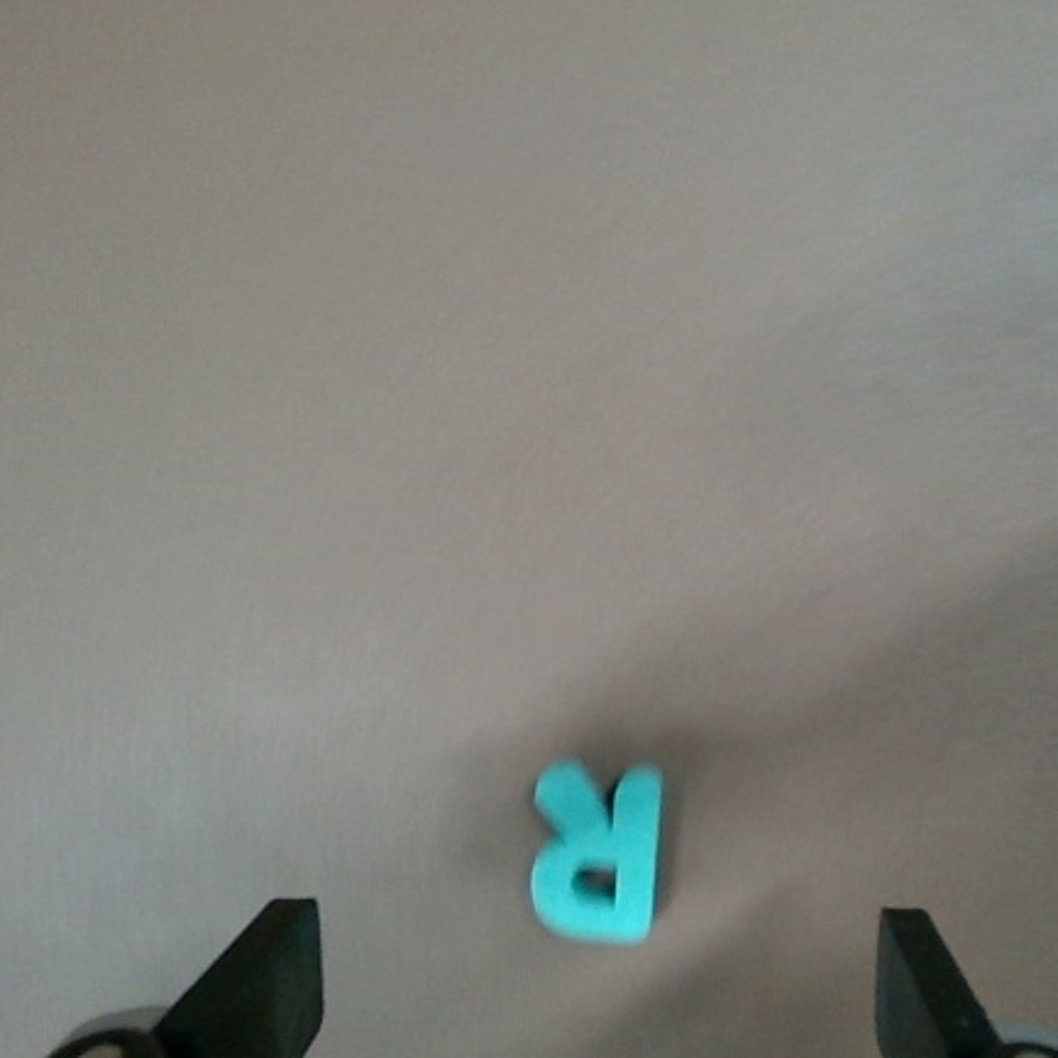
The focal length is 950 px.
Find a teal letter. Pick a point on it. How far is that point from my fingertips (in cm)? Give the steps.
Where the fingertips would meet: at (600, 955), depth ≈ 16.4 cm
Teal letter: at (594, 873), depth ≈ 19.9 cm
Forward = object depth - fingertip depth = 19.9 - 16.4 = 3.5 cm
Right of the fingertips ≈ -0.3 cm
Down from the fingertips ≈ -0.4 cm
Straight-line distance = √(forward² + right² + down²) = √(3.5² + (-0.3)² + (-0.4)²) = 3.5 cm
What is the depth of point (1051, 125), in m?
0.19
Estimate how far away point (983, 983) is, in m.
0.20
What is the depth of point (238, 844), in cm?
20.3
